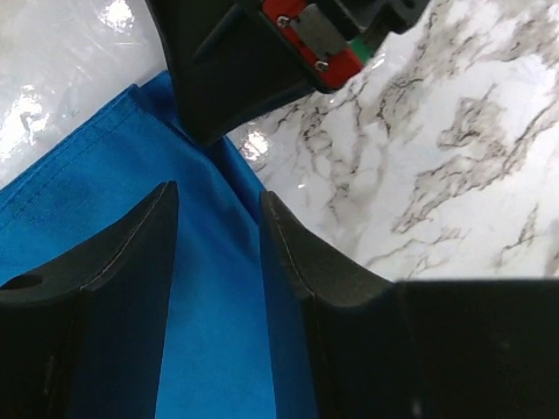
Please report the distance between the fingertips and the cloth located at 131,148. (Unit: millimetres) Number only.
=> 37
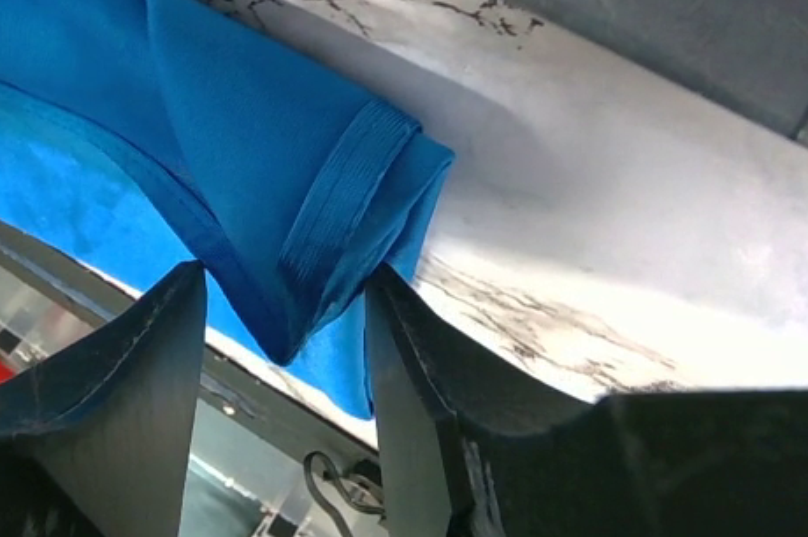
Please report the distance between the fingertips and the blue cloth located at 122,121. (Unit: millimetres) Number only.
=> 57
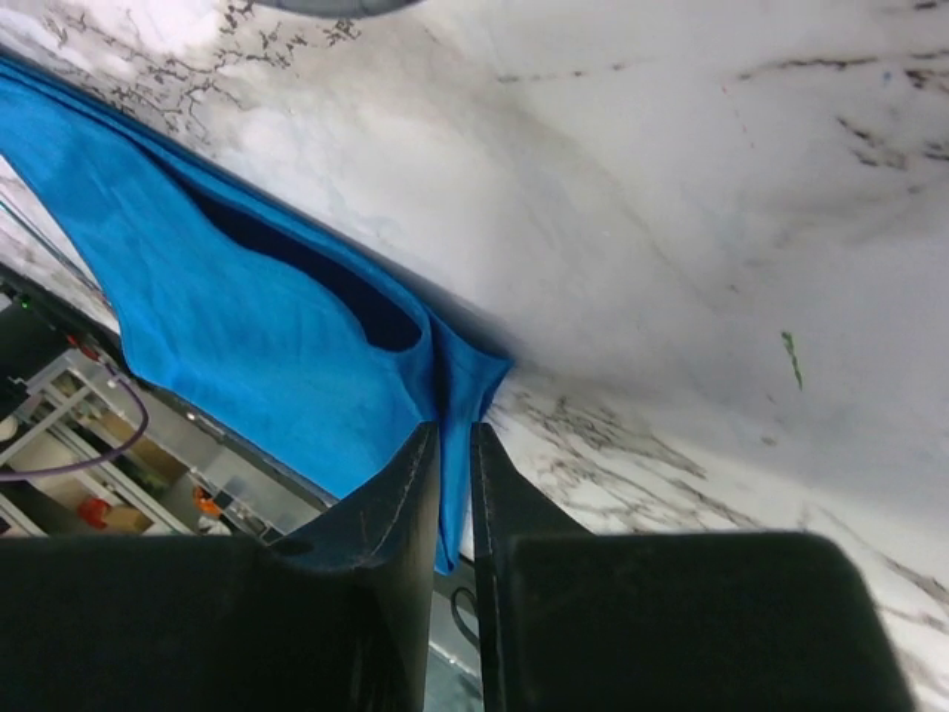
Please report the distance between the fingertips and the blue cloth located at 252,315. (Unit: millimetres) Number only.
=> 118
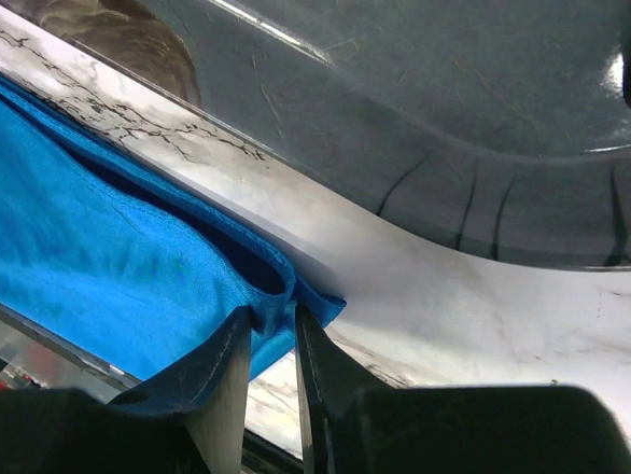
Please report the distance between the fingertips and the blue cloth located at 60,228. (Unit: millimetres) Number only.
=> 116
